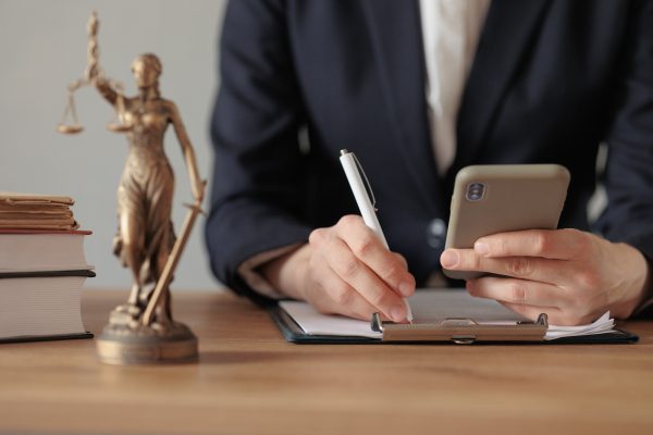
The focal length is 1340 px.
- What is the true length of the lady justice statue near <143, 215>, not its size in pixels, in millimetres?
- ~192 millimetres
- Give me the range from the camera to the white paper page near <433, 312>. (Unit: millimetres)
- ~898 millimetres
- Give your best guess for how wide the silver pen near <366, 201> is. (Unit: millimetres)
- ~12 millimetres
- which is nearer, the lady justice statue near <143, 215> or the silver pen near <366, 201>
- the lady justice statue
